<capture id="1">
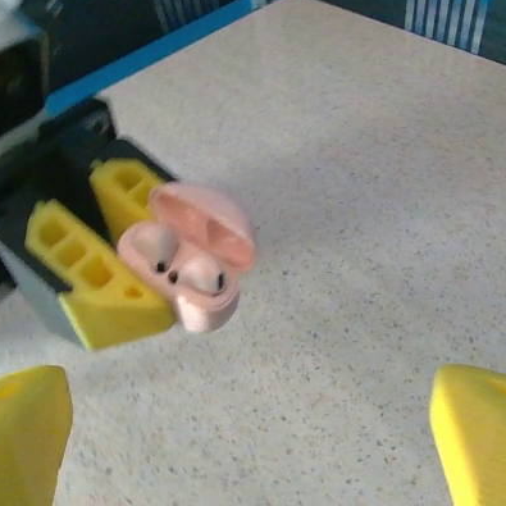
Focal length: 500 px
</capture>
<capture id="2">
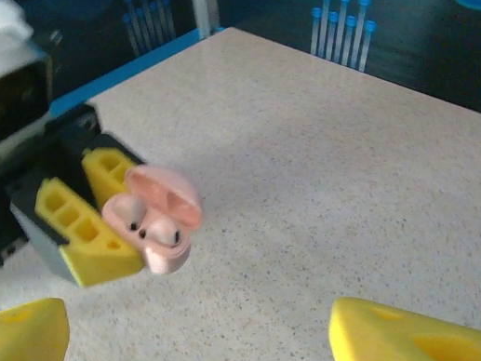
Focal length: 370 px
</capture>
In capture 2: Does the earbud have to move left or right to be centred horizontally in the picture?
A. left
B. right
B
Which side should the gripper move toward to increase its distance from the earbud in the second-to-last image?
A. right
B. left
A
